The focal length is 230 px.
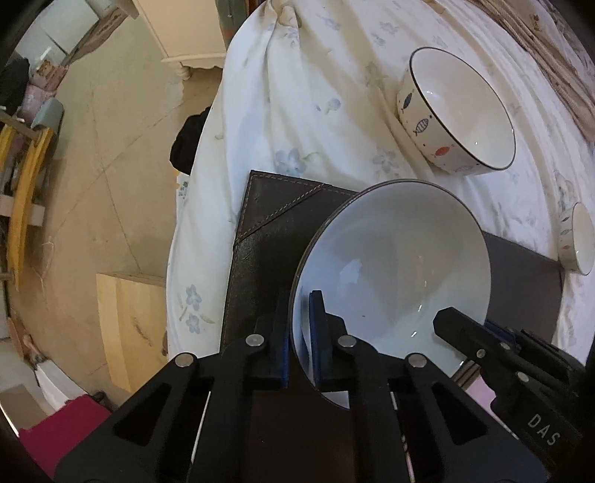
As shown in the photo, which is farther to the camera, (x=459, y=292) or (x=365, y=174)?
(x=365, y=174)

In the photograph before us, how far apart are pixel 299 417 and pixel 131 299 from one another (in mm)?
509

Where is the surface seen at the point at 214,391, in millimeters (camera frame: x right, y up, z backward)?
(-25, -44, -52)

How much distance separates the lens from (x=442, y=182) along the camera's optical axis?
15.8 centimetres

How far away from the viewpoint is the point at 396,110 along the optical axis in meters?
0.15

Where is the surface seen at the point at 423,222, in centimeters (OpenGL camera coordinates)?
(7.1, 0.9, -11.6)

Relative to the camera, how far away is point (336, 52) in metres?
0.15

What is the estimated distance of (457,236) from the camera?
0.11 m

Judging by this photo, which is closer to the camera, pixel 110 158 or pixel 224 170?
pixel 224 170

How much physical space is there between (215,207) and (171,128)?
67.9 cm

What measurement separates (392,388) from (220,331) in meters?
0.12

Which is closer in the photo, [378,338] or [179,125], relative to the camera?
[378,338]

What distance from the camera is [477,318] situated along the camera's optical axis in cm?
9.6

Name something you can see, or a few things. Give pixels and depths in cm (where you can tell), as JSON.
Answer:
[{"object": "small bowl", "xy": [579, 237]}, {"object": "white bowl", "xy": [394, 275], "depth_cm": 13.4}, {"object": "dark leather mat", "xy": [267, 230], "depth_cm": 14.3}, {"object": "floor", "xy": [111, 167], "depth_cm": 58.5}]

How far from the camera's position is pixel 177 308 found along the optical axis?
14.5cm

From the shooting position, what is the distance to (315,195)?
0.15 meters

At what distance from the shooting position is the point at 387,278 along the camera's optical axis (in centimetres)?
13.4

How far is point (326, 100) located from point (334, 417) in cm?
24.5
